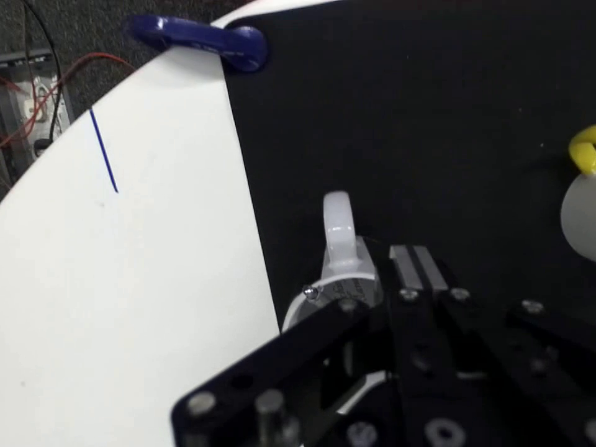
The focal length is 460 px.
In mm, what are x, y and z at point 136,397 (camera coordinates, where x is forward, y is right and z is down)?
(398, -136, 148)

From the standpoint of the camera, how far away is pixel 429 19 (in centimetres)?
30.8

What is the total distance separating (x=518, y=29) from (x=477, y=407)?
306 millimetres

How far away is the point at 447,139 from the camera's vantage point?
1.071 feet

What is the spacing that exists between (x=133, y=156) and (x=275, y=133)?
0.108 metres

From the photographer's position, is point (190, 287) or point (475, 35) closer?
point (475, 35)

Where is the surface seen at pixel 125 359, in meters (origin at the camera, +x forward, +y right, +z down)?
(0.391, -0.143, 0.113)

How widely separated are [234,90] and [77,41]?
0.889m

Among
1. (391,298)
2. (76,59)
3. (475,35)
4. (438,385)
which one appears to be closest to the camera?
(438,385)

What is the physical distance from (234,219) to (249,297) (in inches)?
2.55

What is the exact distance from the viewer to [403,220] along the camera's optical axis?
1.128ft

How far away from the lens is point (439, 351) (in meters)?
0.096

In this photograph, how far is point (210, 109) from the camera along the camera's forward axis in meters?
0.335

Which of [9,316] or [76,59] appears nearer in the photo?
[9,316]

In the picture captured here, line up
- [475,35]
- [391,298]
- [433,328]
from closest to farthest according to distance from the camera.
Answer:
1. [433,328]
2. [391,298]
3. [475,35]

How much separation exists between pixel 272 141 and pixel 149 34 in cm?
10.5

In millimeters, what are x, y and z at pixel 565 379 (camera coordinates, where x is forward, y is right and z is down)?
(88, 54, 32)

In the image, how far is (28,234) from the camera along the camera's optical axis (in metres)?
0.371

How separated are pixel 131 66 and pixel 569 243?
3.225ft

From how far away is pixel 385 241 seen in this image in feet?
1.144

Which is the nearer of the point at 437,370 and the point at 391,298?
the point at 437,370

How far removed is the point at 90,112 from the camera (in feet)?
1.128

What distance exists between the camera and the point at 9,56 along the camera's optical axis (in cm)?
106.6
